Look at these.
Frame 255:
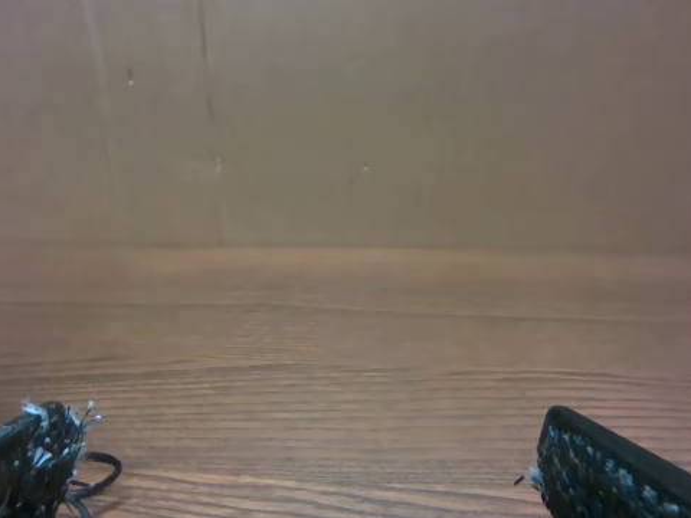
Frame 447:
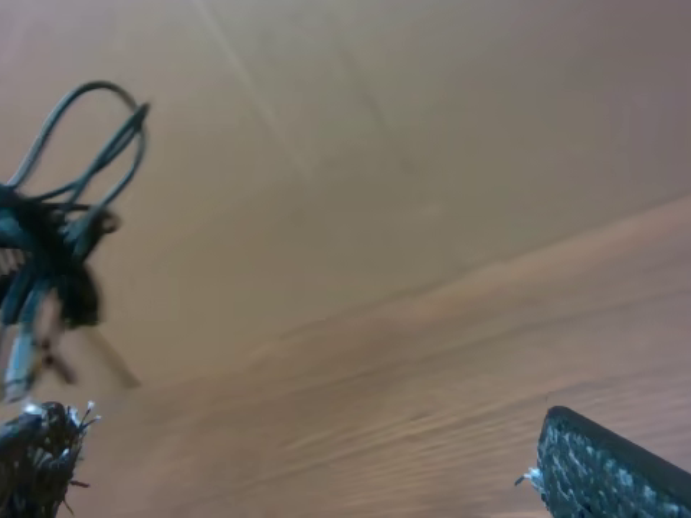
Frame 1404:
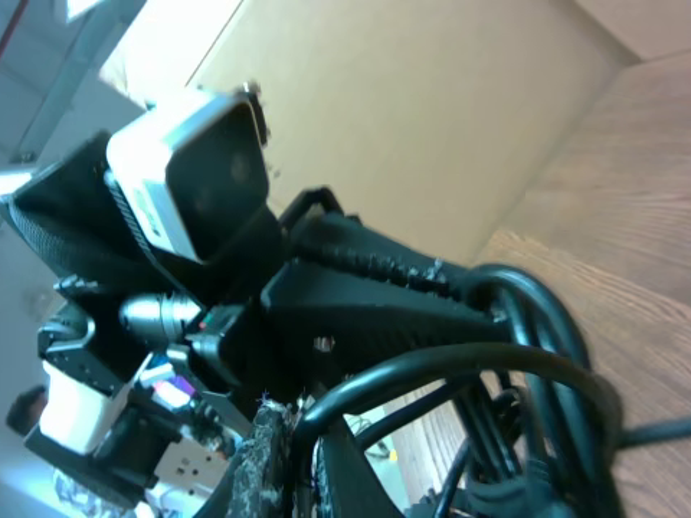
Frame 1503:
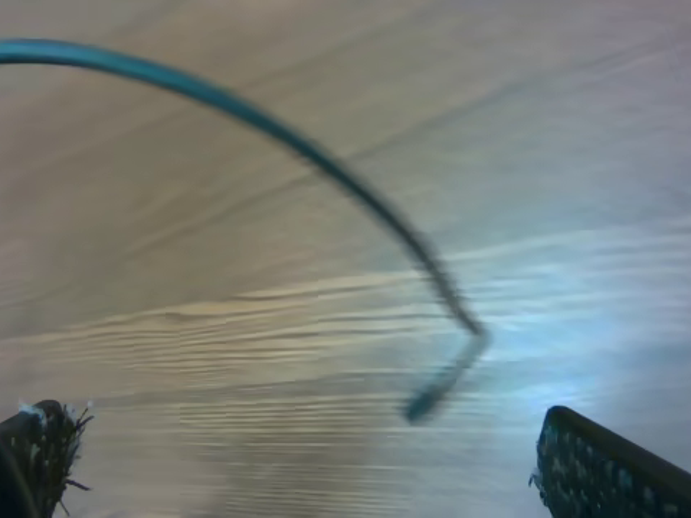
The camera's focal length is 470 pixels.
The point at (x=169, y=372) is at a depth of 0.383 m.
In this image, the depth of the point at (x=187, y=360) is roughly 0.379 m.
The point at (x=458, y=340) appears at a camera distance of 0.303 m.
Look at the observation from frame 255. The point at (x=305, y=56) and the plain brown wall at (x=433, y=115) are 0.164 m apart.
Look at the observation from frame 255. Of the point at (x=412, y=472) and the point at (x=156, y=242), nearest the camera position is the point at (x=412, y=472).
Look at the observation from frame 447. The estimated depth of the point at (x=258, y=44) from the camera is 0.597 m.
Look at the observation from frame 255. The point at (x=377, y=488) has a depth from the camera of 0.293 m.
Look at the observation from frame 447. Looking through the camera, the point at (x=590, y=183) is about 0.582 m away.
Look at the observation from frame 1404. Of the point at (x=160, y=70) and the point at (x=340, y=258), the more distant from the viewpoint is the point at (x=160, y=70).
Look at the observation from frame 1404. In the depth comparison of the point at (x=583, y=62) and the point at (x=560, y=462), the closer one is the point at (x=560, y=462).
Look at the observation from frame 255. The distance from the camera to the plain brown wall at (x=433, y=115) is 0.558 m.
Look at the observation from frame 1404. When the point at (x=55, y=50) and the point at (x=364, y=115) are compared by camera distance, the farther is the point at (x=55, y=50).
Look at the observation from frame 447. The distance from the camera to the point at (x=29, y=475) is 0.073 m.
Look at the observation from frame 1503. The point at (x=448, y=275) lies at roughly 0.317 m from the camera.
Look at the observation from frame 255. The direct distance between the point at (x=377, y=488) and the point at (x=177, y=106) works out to 0.484 m.
